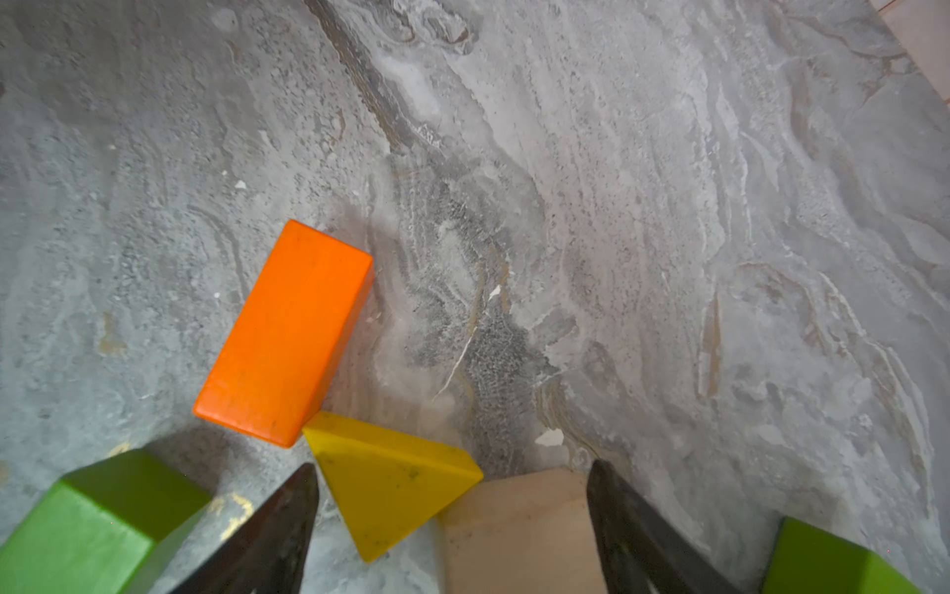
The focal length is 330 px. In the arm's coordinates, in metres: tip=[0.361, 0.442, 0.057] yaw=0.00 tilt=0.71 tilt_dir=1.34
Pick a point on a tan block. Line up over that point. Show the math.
Tan block: at (513, 530)
Going straight down, the gripper lands at: (451, 472)
Gap right in the picture ≈ 0.020 m
Gap up in the picture ≈ -0.016 m
Picture right, in the arm's axes = (cos(yaw), sin(yaw)) = (cos(0.00), sin(0.00)) = (1.000, 0.000)
Picture up, in the arm's axes = (-sin(yaw), cos(yaw)) = (0.000, 1.000)
Move = gap right × picture right + gap up × picture up = 0.020 × (1.000, 0.000) + (-0.016) × (0.000, 1.000) = (0.020, -0.016) m
Target = tip + move = (0.361, 0.442) + (0.020, -0.016) = (0.381, 0.426) m
Distance to move = √(0.020² + (-0.016)²) = 0.026 m
Lined up already (within 0.02 m)? 0.026 ≥ 0.02, so no
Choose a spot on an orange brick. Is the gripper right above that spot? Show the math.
Orange brick: at (288, 334)
Going straight down, the gripper lands at: (451, 472)
Gap right in the picture ≈ -0.051 m
Gap up in the picture ≈ 0.039 m
Picture right, in the arm's axes = (cos(yaw), sin(yaw)) = (cos(0.00), sin(0.00)) = (1.000, 0.000)
Picture up, in the arm's axes = (-sin(yaw), cos(yaw)) = (0.000, 1.000)
Move = gap right × picture right + gap up × picture up = -0.051 × (1.000, 0.000) + 0.039 × (0.000, 1.000) = (-0.051, 0.039) m
Target = tip + move = (0.361, 0.442) + (-0.051, 0.039) = (0.310, 0.481) m
Distance to move = √((-0.051)² + 0.039²) = 0.064 m
Lined up (within 0.02 m)? 0.064 ≥ 0.02, so no
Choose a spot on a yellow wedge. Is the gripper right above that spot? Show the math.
Yellow wedge: at (390, 478)
Going straight down, the gripper lands at: (451, 472)
Gap right in the picture ≈ -0.019 m
Gap up in the picture ≈ 0.000 m
Picture right, in the arm's axes = (cos(yaw), sin(yaw)) = (cos(0.00), sin(0.00)) = (1.000, 0.000)
Picture up, in the arm's axes = (-sin(yaw), cos(yaw)) = (0.000, 1.000)
Move = gap right × picture right + gap up × picture up = -0.019 × (1.000, 0.000) + 0.000 × (0.000, 1.000) = (-0.019, 0.000) m
Target = tip + move = (0.361, 0.442) + (-0.019, 0.000) = (0.342, 0.442) m
Distance to move = √((-0.019)² + 0.000²) = 0.019 m
Lined up (within 0.02 m)? 0.019 < 0.02, so yes
